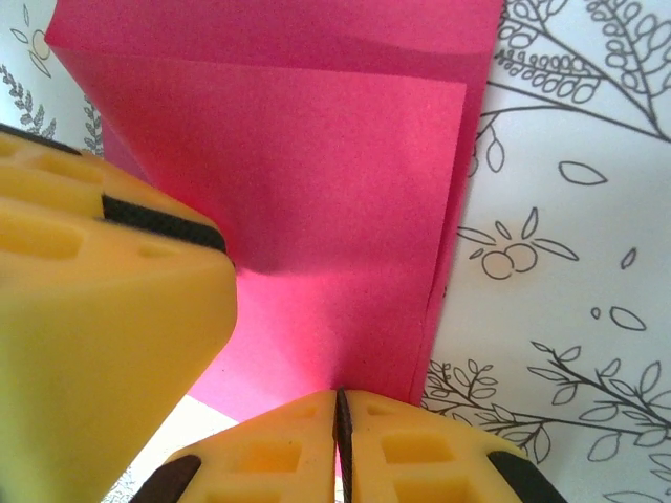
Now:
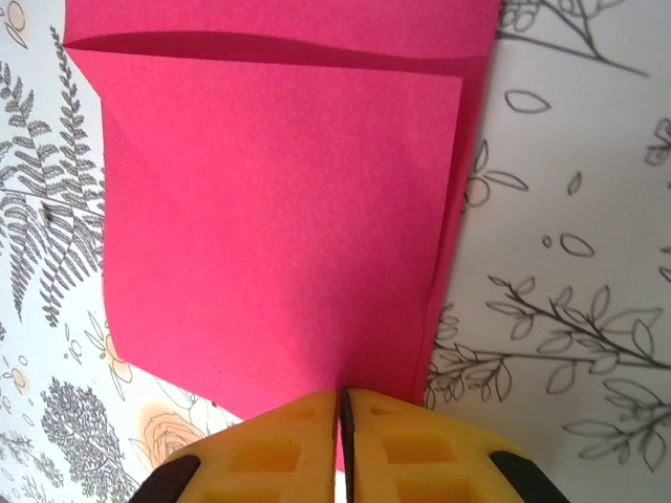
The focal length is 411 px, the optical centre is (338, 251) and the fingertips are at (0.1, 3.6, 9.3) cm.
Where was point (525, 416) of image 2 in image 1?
[564, 480]
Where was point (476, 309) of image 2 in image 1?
[516, 372]
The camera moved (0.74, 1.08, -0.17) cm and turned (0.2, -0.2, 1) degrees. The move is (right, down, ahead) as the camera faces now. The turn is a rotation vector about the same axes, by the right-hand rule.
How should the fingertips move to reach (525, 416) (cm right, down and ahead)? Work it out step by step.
Same point in image 1: (564, 480)
Lens distortion: small
Corrected for the turn = (564, 480) rotated by (-0.2, 0.2, -1) degrees = (570, 478)
Disparity in y = 478 - 416 = 62 px
Pixels from centre = 478 - 251 = 227 px
Depth = (focal length * move down - pixels from centre * move ahead) / disparity = (411 * 1.08 - 227 * (-0.17)) / 62 = (443.88 - (-38.59)) / 62 = 482.47 / 62 = 7.8 cm
Right of the camera = (x - centre x) * depth / focal length = (525 - 338) * 7.8 / 411 = 3.5 cm
Down from the camera = (y - centre y) * depth / focal length = (416 - 251) * 7.8 / 411 = 3.1 cm
Offset = (right, down, depth) - fingertips = (3.5, 3.1, 7.8) - (0.1, 3.6, 9.3) = (3.4, -0.5, -1.5) cm
Between the fingers? maybe
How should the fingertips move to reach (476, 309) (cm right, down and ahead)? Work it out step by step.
Same point in image 1: (516, 372)
Lens distortion: small
Corrected for the turn = (516, 372) rotated by (-0.2, 0.2, -1) degrees = (520, 371)
Disparity in y = 371 - 309 = 62 px
Pixels from centre = 371 - 251 = 120 px
Depth = (focal length * move down - pixels from centre * move ahead) / disparity = (411 * 1.08 - 120 * (-0.17)) / 62 = (443.88 - (-20.4)) / 62 = 464.28 / 62 = 7.5 cm
Right of the camera = (x - centre x) * depth / focal length = (476 - 338) * 7.5 / 411 = 2.5 cm
Down from the camera = (y - centre y) * depth / focal length = (309 - 251) * 7.5 / 411 = 1.1 cm
Offset = (right, down, depth) - fingertips = (2.5, 1.1, 7.5) - (0.1, 3.6, 9.3) = (2.4, -2.5, -1.8) cm
Between the fingers? no
